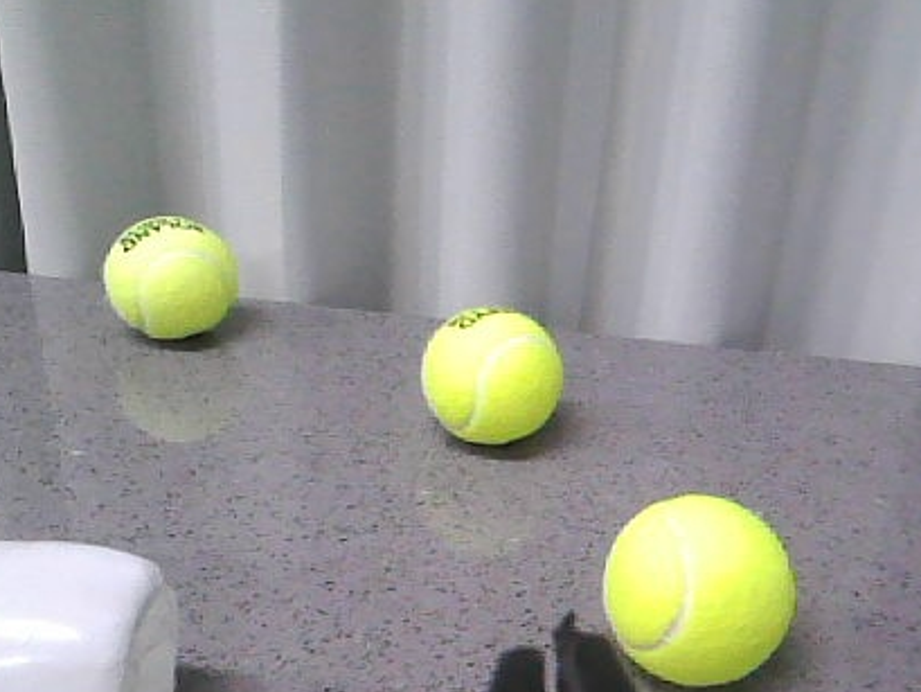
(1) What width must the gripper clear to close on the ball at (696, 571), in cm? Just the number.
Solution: 7
